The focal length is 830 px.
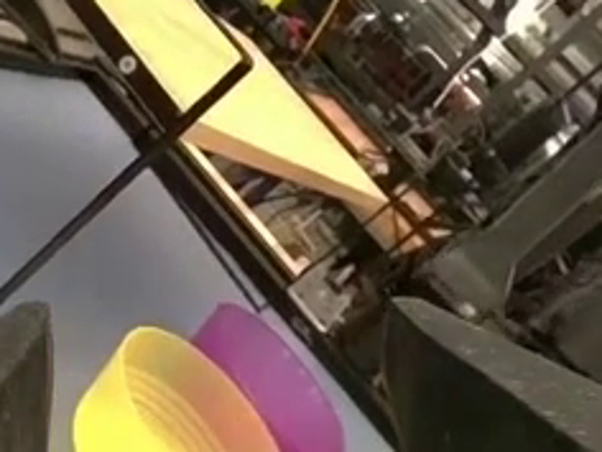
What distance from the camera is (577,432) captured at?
0.242 feet

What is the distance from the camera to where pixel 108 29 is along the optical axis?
1.135 feet

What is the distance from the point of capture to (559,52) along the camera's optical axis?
398.6cm

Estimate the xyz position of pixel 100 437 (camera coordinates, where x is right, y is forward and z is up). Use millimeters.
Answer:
(-98, 396, -104)

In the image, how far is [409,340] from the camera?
103 mm

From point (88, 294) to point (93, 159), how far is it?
206 millimetres

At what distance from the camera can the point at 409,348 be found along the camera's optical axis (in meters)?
0.10

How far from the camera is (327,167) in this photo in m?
0.61

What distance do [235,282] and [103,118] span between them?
209 mm

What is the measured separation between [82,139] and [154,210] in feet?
0.30

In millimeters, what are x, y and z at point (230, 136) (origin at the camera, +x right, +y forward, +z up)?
(-36, 410, 44)

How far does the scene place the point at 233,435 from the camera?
48.5 centimetres

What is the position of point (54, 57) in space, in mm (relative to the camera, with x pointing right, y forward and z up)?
(-220, 709, 151)

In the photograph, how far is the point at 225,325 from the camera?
570mm

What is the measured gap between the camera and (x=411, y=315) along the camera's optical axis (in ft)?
0.34
